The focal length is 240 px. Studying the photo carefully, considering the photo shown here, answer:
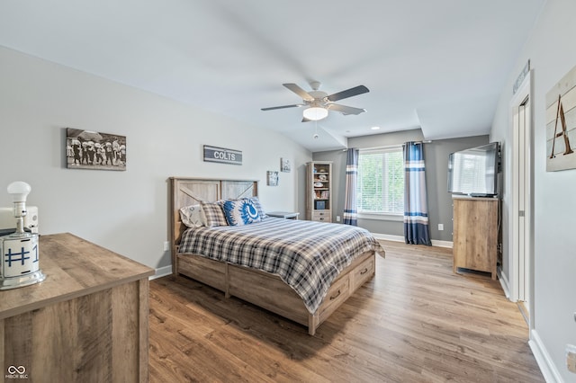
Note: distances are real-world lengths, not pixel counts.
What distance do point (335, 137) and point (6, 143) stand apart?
15.8ft

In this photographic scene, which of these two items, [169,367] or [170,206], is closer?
[169,367]

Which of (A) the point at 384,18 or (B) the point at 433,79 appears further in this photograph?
(B) the point at 433,79

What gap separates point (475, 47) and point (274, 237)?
2559 mm

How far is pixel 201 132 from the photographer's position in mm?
3732

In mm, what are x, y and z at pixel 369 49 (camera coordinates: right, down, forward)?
(737, -1282, 2176)

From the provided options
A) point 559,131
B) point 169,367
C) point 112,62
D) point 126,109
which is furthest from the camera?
point 126,109

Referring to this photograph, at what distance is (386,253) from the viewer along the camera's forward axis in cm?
434

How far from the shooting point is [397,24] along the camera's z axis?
1.84 m

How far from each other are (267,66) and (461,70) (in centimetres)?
204

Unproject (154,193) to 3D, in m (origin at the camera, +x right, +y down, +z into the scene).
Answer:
(-1.77, 0.03, 3.19)

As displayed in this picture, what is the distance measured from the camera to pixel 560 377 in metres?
1.38

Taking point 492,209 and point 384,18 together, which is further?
point 492,209

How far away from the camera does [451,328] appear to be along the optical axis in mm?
2061

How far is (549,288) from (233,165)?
3.95 m

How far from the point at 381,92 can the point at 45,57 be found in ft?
11.9

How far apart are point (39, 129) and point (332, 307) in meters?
3.29

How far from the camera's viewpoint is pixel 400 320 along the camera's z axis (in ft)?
7.20

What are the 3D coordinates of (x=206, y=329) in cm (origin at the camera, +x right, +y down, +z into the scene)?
(-70, 119, 206)

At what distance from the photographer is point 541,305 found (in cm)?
168

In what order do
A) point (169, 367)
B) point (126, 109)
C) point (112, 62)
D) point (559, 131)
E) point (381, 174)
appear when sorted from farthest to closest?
point (381, 174) → point (126, 109) → point (112, 62) → point (169, 367) → point (559, 131)

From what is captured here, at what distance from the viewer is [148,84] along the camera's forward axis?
2924mm

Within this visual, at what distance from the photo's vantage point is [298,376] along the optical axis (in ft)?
5.11
